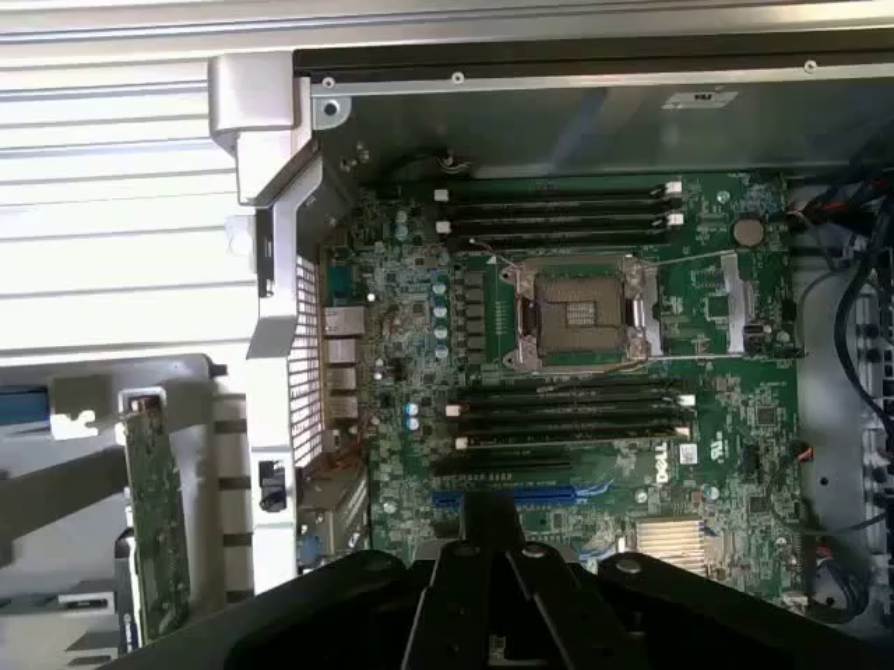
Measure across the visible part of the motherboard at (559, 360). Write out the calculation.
Actual span ≈ 23.9 cm
Endpoints: (555, 178), (564, 544)
Span in pixels = √((564 − 555)² + (544 − 178)²) = 366 px
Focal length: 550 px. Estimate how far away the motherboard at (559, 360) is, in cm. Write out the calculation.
Depth = focal length × actual span / span in pixels = 550 × 23.9 / 366 = 35.9 cm
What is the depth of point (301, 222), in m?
0.237
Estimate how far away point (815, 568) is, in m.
0.357
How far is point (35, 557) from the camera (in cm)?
37.3
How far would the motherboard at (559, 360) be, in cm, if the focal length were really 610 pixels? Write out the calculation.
Depth = focal length × actual span / span in pixels = 610 × 23.9 / 366 = 39.8 cm
